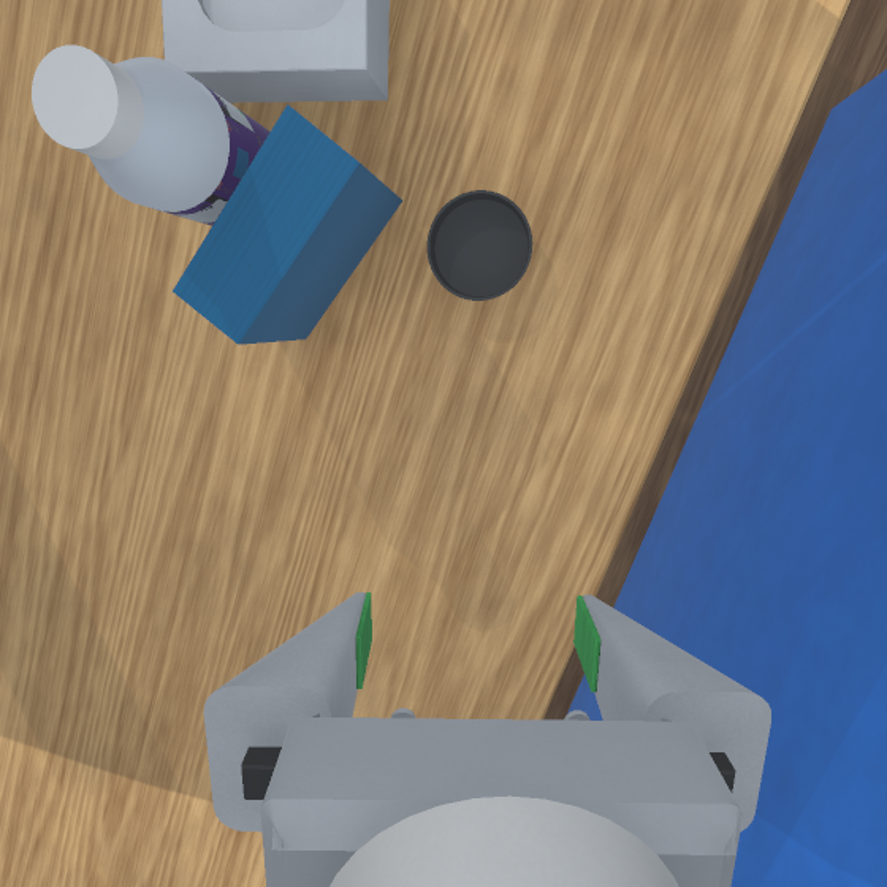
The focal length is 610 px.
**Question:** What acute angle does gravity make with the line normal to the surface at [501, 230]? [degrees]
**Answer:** 0

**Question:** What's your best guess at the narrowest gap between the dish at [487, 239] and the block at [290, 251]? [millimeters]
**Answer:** 21

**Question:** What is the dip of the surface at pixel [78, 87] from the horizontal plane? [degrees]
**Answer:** 0

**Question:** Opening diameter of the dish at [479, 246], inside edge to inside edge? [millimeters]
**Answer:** 47

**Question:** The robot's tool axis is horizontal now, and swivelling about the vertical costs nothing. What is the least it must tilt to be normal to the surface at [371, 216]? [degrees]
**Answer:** 0

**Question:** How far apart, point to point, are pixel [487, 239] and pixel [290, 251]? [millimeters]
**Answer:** 102

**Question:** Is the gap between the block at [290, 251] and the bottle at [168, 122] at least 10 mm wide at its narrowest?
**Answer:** No.

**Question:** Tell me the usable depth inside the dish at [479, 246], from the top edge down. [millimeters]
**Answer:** 9

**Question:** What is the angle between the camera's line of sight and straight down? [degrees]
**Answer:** 14

